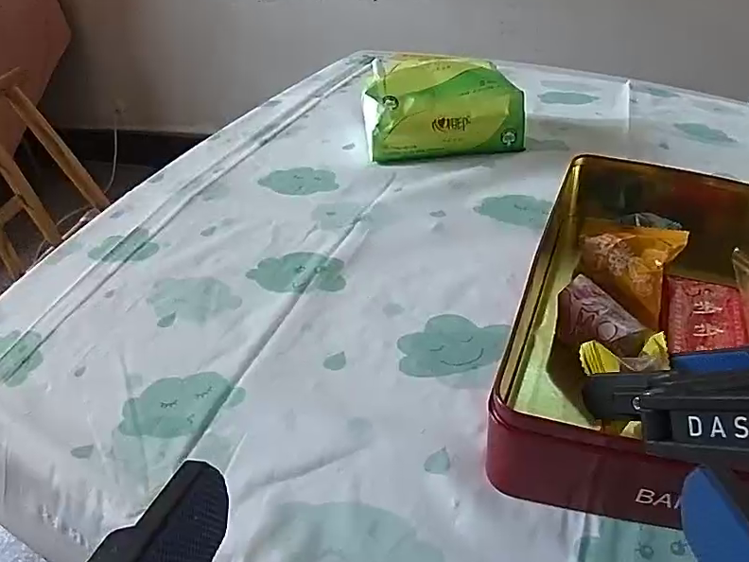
After rotating the image 360 degrees, does the red packet at (704, 316) appear to the left of the green packet at (425, 103)? Answer: No
If a photographer sorted just the green packet at (425, 103) and the red packet at (704, 316) into near and far layers, would the green packet at (425, 103) go in the foreground or the background? Answer: The background
Suppose a caption reads 'the green packet at (425, 103) appears on the right side of the red packet at (704, 316)'. Is the caption in error? Answer: Yes
When handing tools across in bottom-to-top image order, which of the green packet at (425, 103) or the red packet at (704, 316) passes over last? Answer: The green packet
By the rule that equal-sized things look smaller with distance, which of two equal-sized objects at these positions would seem smallest, the red packet at (704, 316) or the green packet at (425, 103)? Answer: The green packet
